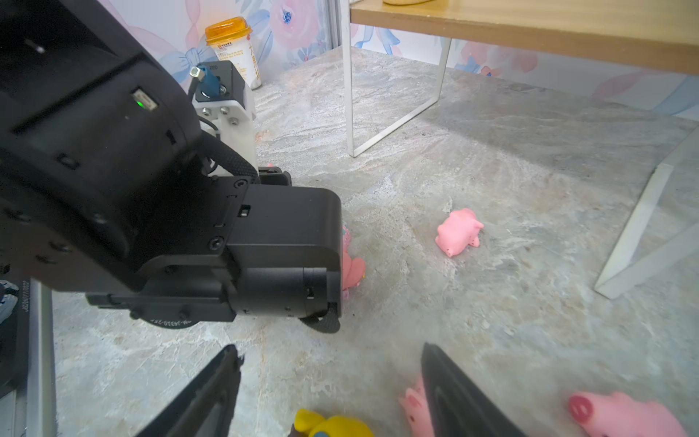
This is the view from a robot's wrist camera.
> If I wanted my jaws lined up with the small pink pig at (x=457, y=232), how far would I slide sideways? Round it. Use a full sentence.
The side offset from the fingertips to the small pink pig at (x=457, y=232) works out to 11 centimeters right.
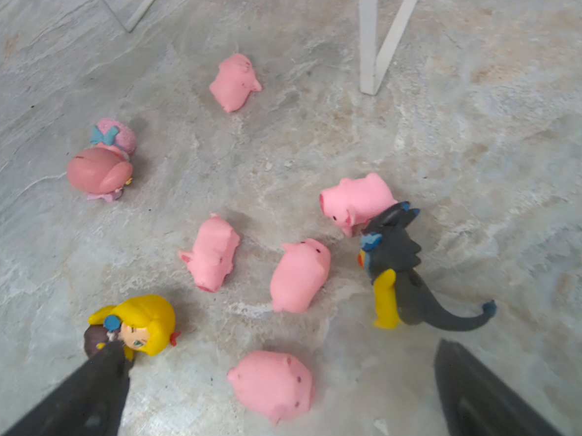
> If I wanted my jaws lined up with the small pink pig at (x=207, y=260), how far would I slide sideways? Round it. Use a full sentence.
The side offset from the fingertips to the small pink pig at (x=207, y=260) works out to 5 centimeters left.
